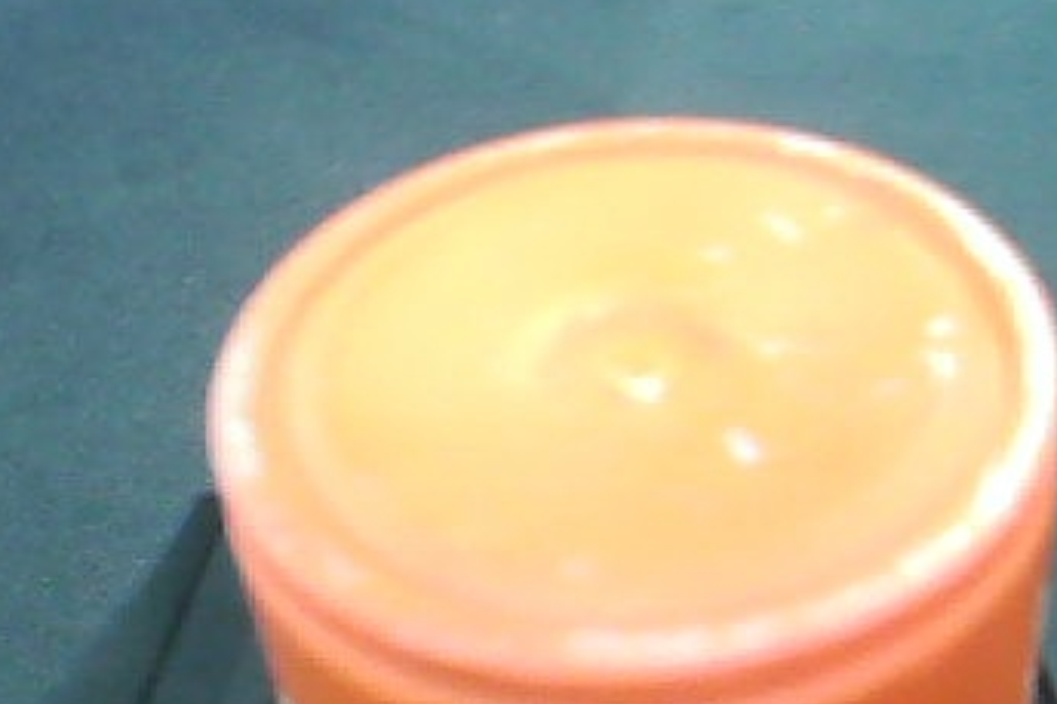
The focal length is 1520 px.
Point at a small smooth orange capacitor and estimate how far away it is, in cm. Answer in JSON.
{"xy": [640, 511], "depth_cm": 7.4}
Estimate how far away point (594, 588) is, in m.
0.071
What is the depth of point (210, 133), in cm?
52.1
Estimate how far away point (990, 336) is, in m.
0.083
